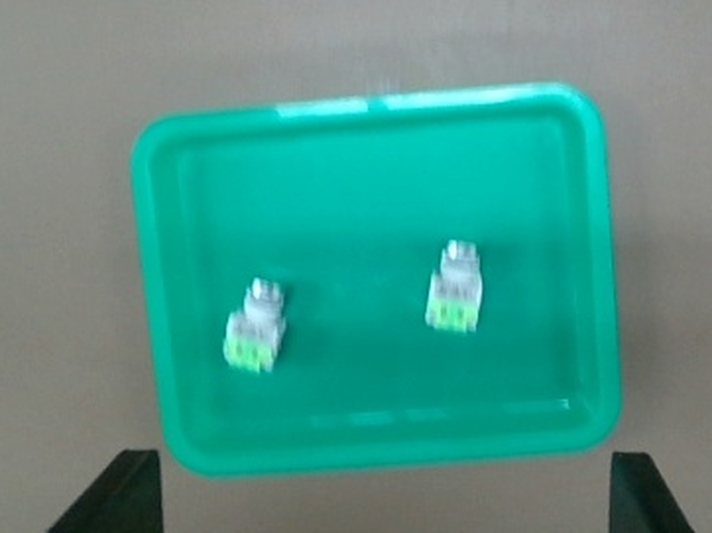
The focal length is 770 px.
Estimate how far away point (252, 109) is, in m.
0.537
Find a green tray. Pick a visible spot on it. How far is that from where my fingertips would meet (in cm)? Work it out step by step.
Where the fingertips would meet: at (388, 469), depth ≈ 16.4 cm
Green tray: at (337, 201), depth ≈ 56.4 cm
Ahead = object depth - fingertip depth = 56.4 - 16.4 = 40.0 cm
Right of the fingertips ≈ -6.3 cm
Down from the fingertips ≈ -4.8 cm
Straight-line distance = √(ahead² + right² + down²) = √(40.0² + (-6.3)² + (-4.8)²) = 40.8 cm
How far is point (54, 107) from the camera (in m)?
0.562
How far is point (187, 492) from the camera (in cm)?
58.8
